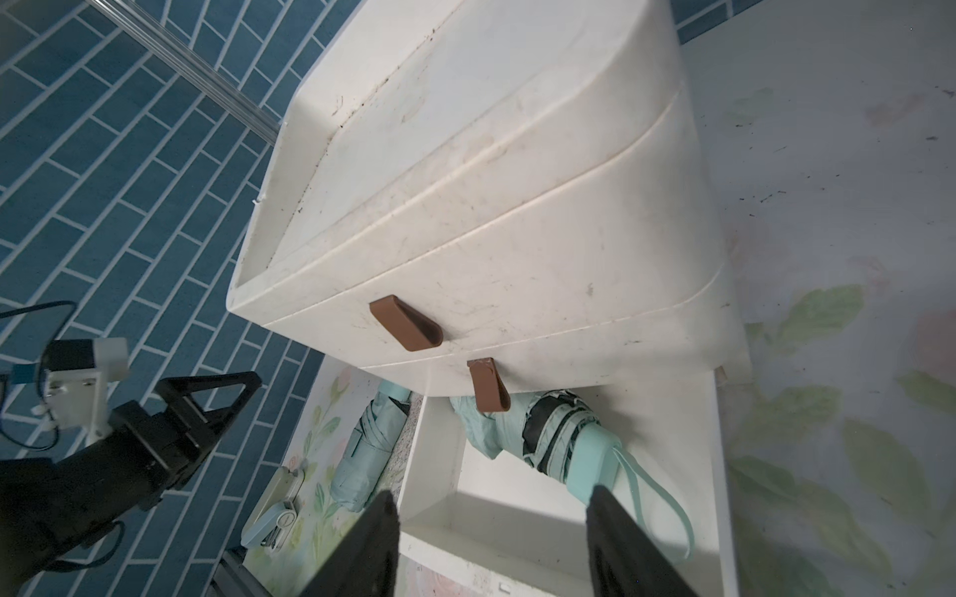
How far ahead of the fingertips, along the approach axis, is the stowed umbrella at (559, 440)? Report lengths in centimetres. 12.1 centimetres
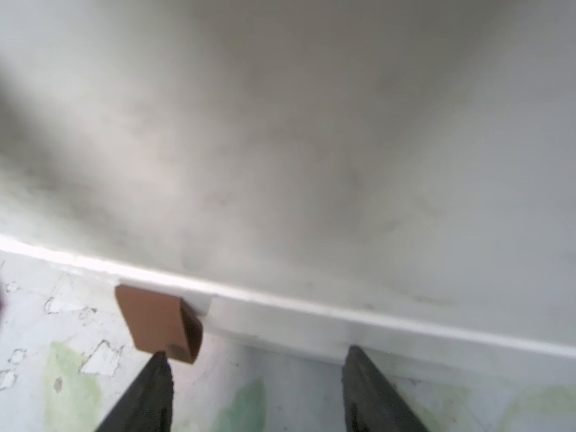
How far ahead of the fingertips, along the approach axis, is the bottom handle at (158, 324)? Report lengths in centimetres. 1.2 centimetres
